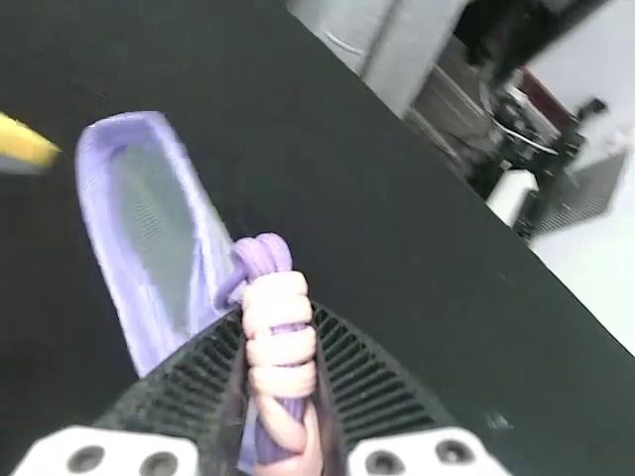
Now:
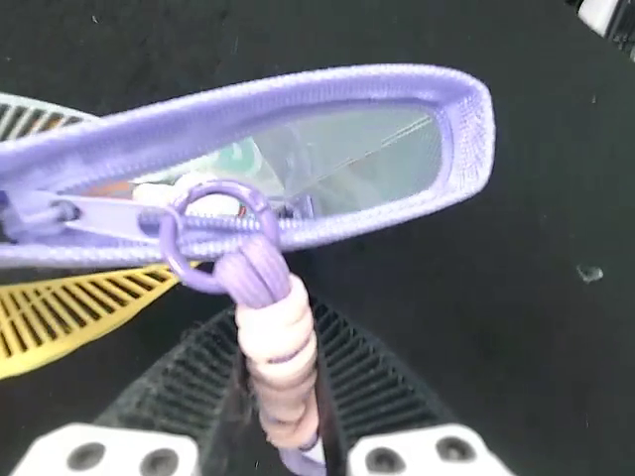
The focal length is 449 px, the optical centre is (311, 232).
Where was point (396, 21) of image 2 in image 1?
[360, 182]
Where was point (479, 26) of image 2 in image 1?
[422, 197]
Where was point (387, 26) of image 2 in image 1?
[353, 184]
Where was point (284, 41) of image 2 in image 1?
[272, 180]
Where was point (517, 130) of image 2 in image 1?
[445, 282]
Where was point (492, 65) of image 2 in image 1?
[429, 228]
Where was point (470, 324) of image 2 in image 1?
hidden
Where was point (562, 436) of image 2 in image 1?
out of view
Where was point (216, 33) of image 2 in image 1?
[219, 164]
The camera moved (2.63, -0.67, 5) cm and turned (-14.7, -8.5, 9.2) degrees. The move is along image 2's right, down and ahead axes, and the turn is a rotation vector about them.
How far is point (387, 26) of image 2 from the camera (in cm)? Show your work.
Match in image 1: (353, 184)
Lens distortion: small
With the camera's turn undone = (353, 184) rotated by (14.7, 8.5, -9.2) degrees = (408, 46)
Disparity in x = 408 - 387 = 21 px
Pixels from centre = 408 - 311 = 97 px
Depth = (focal length * move right - pixels from centre * move ahead) / disparity = (449 * 2.63 - 97 * 5) / 21 = (1180.87 - 485) / 21 = 695.87 / 21 = 33.1 cm
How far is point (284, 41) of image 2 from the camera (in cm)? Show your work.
Match in image 1: (272, 180)
Lens distortion: small
With the camera's turn undone = (272, 180) rotated by (14.7, 8.5, -9.2) degrees = (320, 60)
Disparity in x = 320 - 284 = 36 px
Pixels from centre = 320 - 311 = 9 px
Depth = (focal length * move right - pixels from centre * move ahead) / disparity = (449 * 2.63 - 9 * 5) / 36 = (1180.87 - 45) / 36 = 1135.87 / 36 = 31.6 cm
